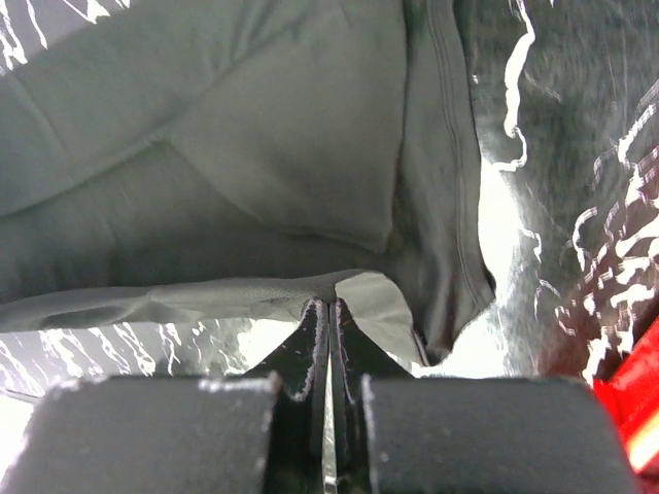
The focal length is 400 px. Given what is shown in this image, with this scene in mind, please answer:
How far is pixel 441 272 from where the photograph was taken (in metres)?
0.284

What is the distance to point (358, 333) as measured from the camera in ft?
0.342

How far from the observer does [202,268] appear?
14.03 inches

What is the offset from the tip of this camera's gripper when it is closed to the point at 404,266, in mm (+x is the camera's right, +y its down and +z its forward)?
(52, -9, 142)

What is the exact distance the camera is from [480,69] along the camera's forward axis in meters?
0.214

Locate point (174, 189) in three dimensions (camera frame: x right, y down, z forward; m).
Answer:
(-0.127, -0.049, 0.321)

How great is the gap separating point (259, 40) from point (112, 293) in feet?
0.921

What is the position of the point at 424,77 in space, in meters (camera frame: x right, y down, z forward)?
(0.051, -0.097, 0.224)

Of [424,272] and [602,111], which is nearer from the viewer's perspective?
[602,111]

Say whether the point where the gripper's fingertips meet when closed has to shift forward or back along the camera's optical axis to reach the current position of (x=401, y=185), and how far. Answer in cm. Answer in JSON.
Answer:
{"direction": "forward", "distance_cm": 11.1}

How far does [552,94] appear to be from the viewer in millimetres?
209

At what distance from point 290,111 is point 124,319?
12.22 inches

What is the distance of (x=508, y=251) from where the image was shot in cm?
26.0

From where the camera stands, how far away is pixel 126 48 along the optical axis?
10.70 inches

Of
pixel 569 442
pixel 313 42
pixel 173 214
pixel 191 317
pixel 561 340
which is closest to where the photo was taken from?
pixel 569 442

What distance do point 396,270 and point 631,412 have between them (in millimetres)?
163

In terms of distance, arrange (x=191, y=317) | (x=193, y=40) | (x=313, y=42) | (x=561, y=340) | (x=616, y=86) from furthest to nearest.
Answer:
(x=191, y=317) > (x=561, y=340) > (x=193, y=40) > (x=313, y=42) > (x=616, y=86)

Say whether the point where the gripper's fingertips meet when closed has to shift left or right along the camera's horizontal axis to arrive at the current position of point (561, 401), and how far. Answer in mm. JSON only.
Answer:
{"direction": "right", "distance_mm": 20}

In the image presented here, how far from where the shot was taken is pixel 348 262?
30.4cm

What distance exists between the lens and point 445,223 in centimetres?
26.4

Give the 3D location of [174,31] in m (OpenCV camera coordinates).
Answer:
(-0.102, -0.141, 0.255)

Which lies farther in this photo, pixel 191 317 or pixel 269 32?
pixel 191 317

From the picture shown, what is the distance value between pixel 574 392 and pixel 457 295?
0.869ft

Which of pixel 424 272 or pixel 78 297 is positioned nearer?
pixel 424 272

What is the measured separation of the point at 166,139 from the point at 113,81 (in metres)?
0.053

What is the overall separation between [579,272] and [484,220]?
0.068m

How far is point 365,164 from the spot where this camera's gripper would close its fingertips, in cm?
13.6
